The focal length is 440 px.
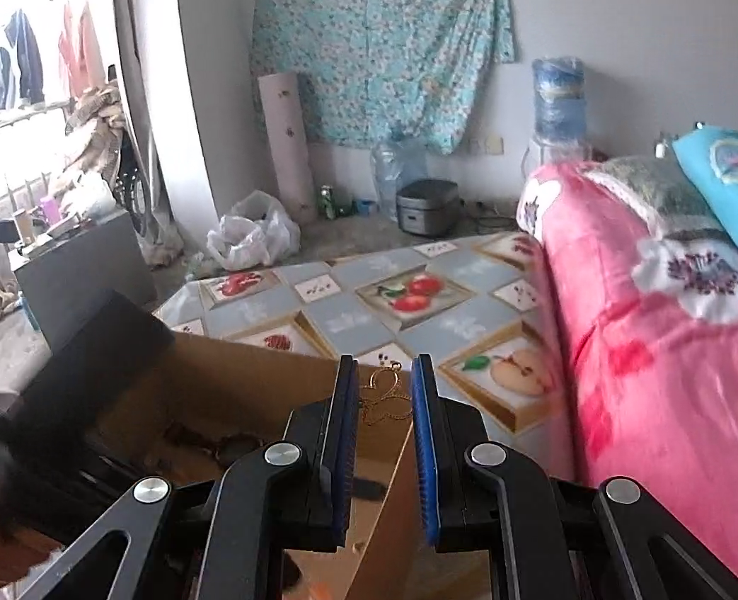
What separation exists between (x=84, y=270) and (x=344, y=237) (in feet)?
3.872

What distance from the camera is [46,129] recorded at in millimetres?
2036

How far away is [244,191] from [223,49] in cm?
73.9

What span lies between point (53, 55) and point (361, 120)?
185.1 centimetres

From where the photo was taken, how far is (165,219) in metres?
1.996

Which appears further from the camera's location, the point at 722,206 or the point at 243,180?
the point at 243,180

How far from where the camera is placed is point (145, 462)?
0.370m

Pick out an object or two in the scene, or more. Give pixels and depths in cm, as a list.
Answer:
- fruit-patterned mat [380,297]: 59.7 cm
- pink flowered cover [734,403]: 27.3 cm

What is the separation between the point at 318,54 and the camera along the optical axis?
6.416 feet

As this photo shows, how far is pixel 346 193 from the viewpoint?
2308 millimetres

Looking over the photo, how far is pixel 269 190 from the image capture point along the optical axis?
2.258 meters

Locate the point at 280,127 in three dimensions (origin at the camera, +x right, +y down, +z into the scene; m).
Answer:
(-0.445, -0.839, 1.995)

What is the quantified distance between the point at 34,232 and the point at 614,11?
109.71 inches

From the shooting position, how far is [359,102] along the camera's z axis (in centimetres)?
204.7

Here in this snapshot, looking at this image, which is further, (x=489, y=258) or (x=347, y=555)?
(x=489, y=258)

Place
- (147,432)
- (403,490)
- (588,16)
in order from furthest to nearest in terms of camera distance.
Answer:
1. (588,16)
2. (147,432)
3. (403,490)

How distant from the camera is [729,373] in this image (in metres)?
0.303

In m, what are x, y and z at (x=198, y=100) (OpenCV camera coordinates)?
(-0.780, -0.875, 1.701)
